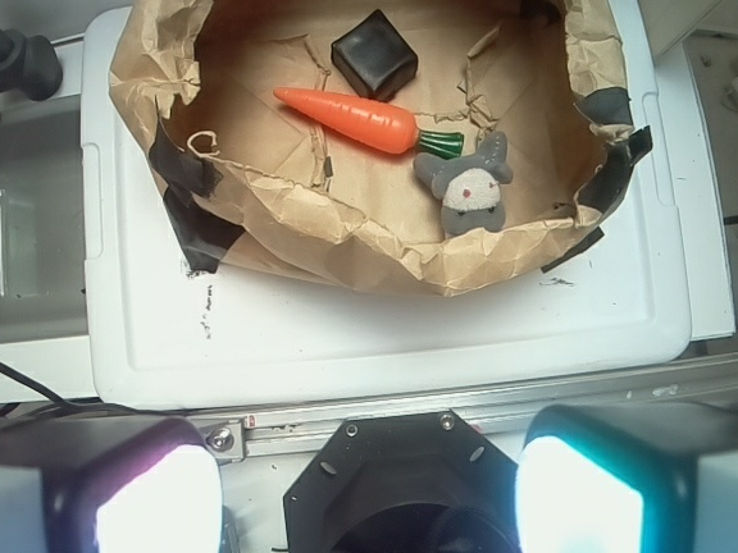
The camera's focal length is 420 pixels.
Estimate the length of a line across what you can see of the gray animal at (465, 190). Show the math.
Real span ~ 4.8 cm
Opposite edges: (438, 198), (512, 177)
Apparent span = sqrt((512 - 438)**2 + (198 - 177)**2) = 77 px
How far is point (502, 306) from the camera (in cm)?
28.6
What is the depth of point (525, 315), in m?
0.285
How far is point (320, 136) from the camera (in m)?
0.281
